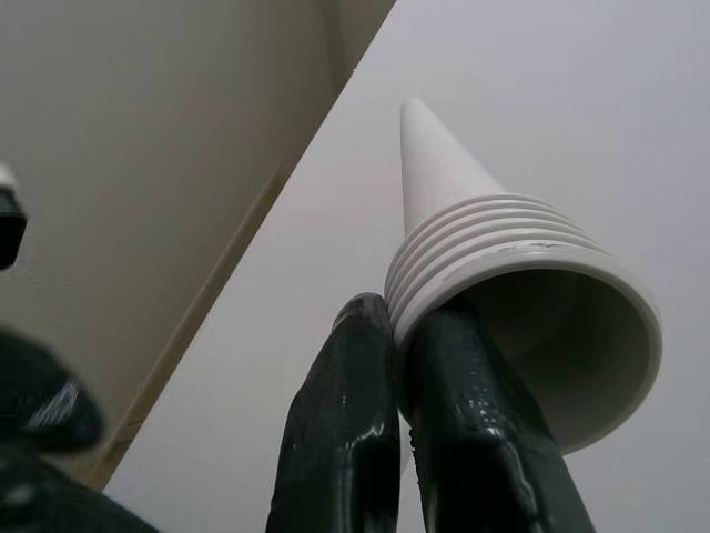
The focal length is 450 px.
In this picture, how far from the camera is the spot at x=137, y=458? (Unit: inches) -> approx. 23.8 inches
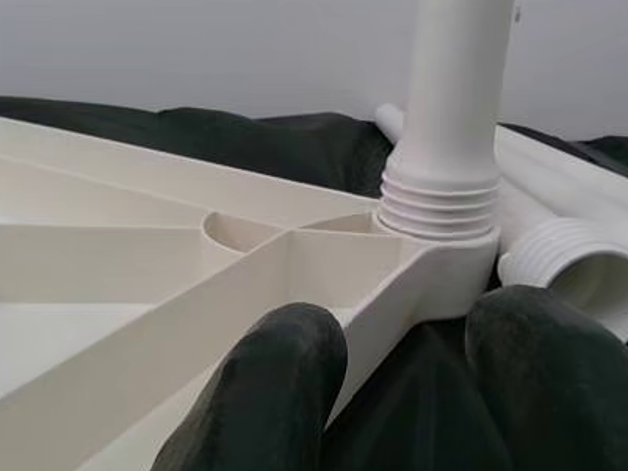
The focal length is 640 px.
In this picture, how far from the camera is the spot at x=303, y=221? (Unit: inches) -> approx. 11.5 inches
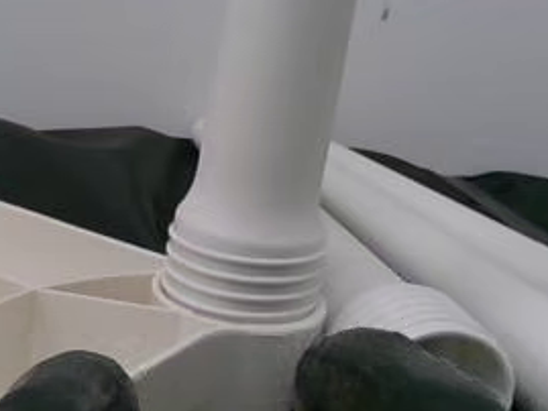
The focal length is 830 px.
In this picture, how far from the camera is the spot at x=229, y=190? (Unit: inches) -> approx. 9.3 inches
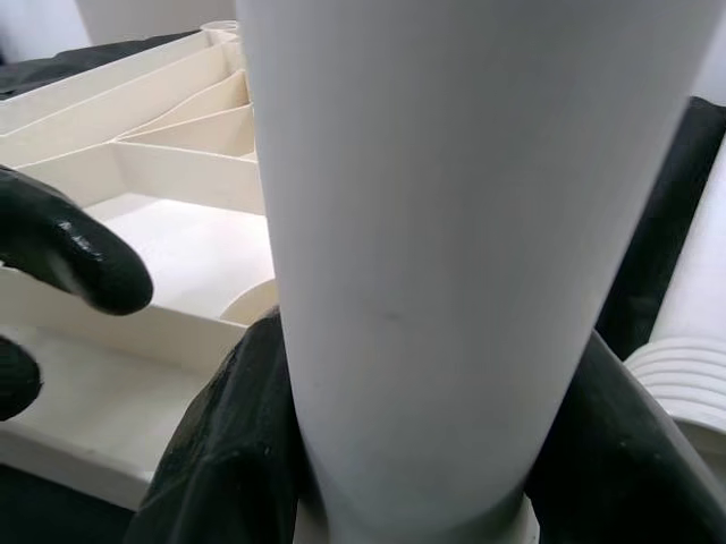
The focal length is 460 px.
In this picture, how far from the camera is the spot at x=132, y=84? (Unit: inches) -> approx. 14.7 inches
